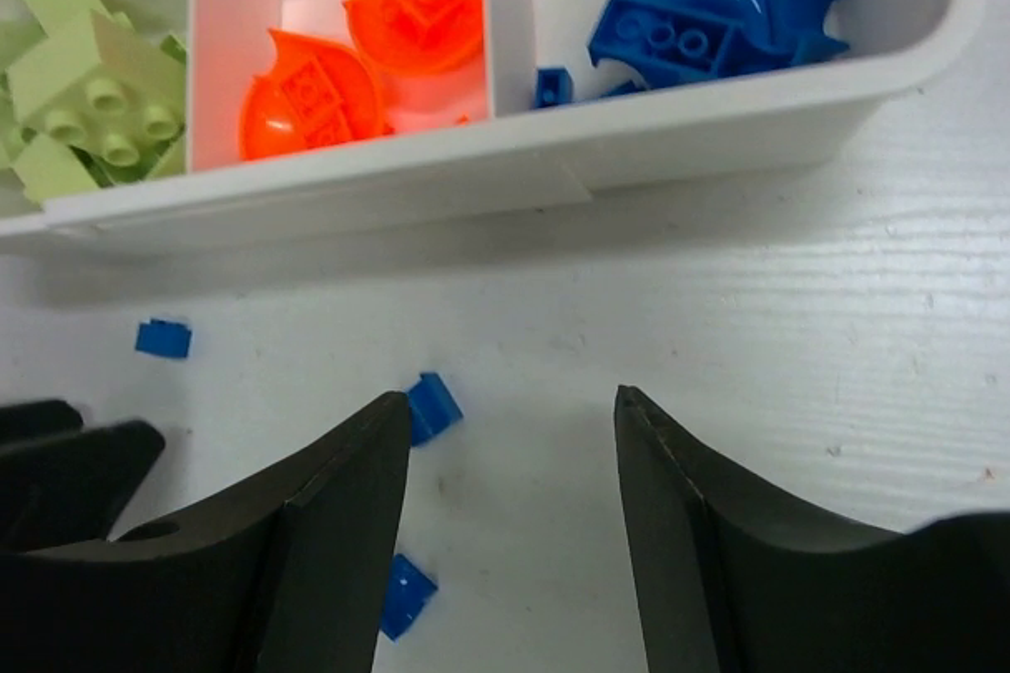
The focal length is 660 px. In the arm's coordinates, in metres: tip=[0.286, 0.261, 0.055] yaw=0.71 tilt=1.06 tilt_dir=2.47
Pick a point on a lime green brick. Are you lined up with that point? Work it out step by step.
Lime green brick: pixel (93, 88)
Going straight down, the gripper lands at: (554, 406)
Offset right in the image ≈ -0.106 m
Offset up in the image ≈ 0.082 m
Image right, in the arm's axes = (cos(yaw), sin(yaw)) = (cos(0.71), sin(0.71)) = (0.758, 0.652)
Image up, in the arm's axes = (-sin(yaw), cos(yaw)) = (-0.652, 0.758)
Move = offset right × image right + offset up × image up = -0.106 × (0.758, 0.652) + 0.082 × (-0.652, 0.758) = (-0.134, -0.007) m
Target = tip + move = (0.286, 0.261) + (-0.134, -0.007) = (0.152, 0.254) m
Length of the move = √((-0.134)² + (-0.007)²) = 0.134 m
Lined up (within 0.02 m)? 0.134 ≥ 0.02, so no
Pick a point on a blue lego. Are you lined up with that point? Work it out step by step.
Blue lego: pixel (434, 409)
Going straight down, the gripper lands at: (554, 406)
Offset right in the image ≈ -0.033 m
Offset up in the image ≈ -0.001 m
Image right, in the arm's axes = (cos(yaw), sin(yaw)) = (cos(0.71), sin(0.71)) = (0.758, 0.652)
Image up, in the arm's axes = (-sin(yaw), cos(yaw)) = (-0.652, 0.758)
Move = offset right × image right + offset up × image up = -0.033 × (0.758, 0.652) + (-0.001) × (-0.652, 0.758) = (-0.024, -0.022) m
Target = tip + move = (0.286, 0.261) + (-0.024, -0.022) = (0.262, 0.239) m
Length of the move = √((-0.024)² + (-0.022)²) = 0.033 m
Lined up (within 0.02 m)? 0.033 ≥ 0.02, so no
